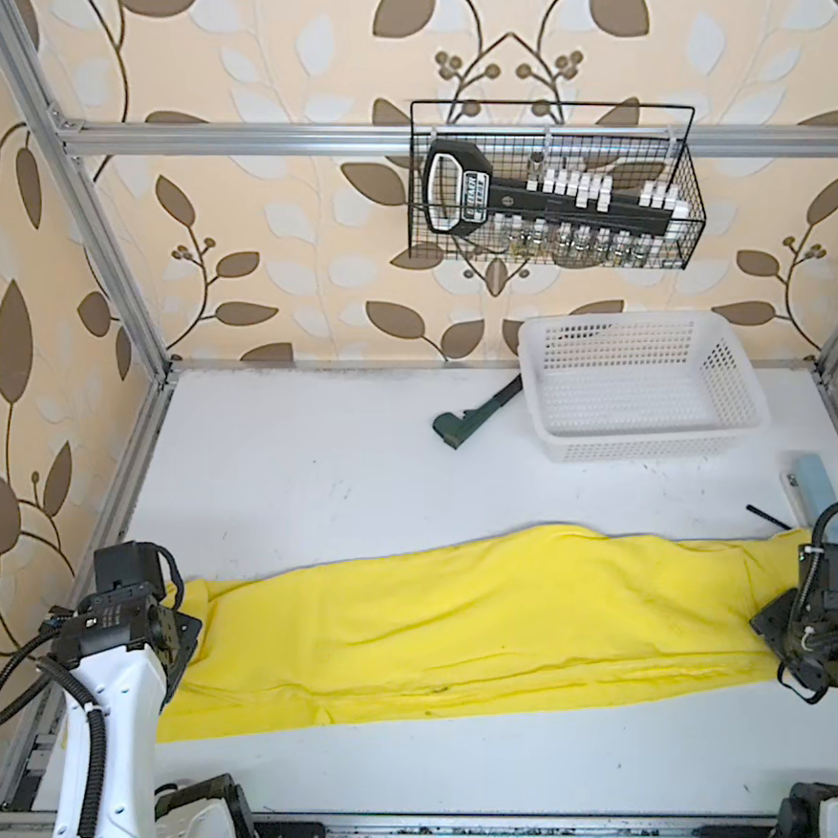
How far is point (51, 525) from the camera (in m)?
0.966
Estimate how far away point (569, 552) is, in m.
0.965
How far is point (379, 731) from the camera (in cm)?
85.9
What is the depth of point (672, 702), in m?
0.864
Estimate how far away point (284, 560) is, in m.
0.994
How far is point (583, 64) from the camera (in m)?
0.876
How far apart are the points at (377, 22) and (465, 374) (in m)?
0.562
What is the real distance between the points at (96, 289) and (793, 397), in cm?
116.1
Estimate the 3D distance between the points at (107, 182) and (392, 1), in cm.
48.3
